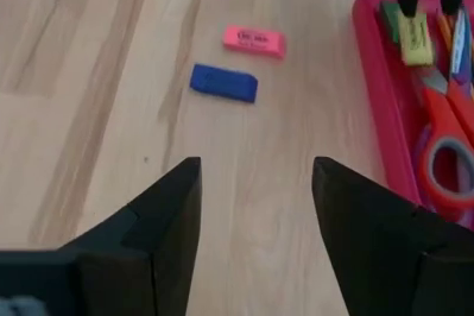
Q1. A sideways reach starts at the yellow eraser @ 416,45 and ends at the pink eraser @ 247,39. Which image direction is that, right or left?
A1. left

Q2. Suppose the planner flips the frame vertically. Which side, left or right, holds the red scissors?
A2. right

Q3. Going to the red scissors and then back again, does the gripper move leftward first, in the camera's view?
A3. no

Q4. Picture a shutter sliding down over the image from the top. Which gets covered first: the red scissors or the pink eraser @ 247,39?
A4. the pink eraser

Q5. To carry the yellow eraser @ 416,45 over to the pink eraser @ 247,39, should the arm head toward the right side of the frame?
A5. no

Q6. If the photo were rotated 90 degrees clockwise, which would be further right: the yellow eraser @ 416,45 or the red scissors?
A6. the yellow eraser

